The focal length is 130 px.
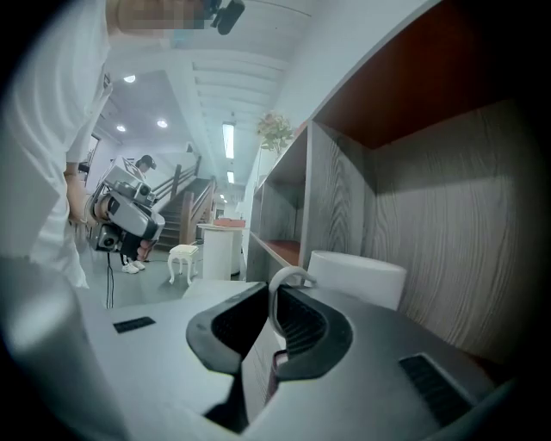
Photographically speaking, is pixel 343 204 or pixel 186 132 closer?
pixel 343 204

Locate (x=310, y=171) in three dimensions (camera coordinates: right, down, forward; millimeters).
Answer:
(44, -57, 152)

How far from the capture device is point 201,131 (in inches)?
84.67

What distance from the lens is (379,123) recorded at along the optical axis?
12.7 centimetres

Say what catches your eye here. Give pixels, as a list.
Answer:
- thin handle (286,271)

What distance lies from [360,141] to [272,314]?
0.265 metres

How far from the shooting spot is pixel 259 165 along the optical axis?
5.966 ft

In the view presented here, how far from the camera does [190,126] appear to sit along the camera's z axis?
1.954m

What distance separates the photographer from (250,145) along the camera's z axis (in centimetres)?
277.4

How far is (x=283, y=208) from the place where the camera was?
0.476 m

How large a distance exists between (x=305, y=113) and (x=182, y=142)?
146.17 inches

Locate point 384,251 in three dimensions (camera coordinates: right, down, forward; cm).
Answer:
(16.6, 5.0, 16.1)

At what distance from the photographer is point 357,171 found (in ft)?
0.571

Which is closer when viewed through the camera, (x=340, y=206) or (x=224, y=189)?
(x=340, y=206)

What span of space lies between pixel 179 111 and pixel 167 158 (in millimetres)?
2175

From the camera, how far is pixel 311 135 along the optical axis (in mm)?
154

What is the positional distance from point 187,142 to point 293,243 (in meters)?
3.867

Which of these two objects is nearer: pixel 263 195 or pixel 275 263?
pixel 263 195
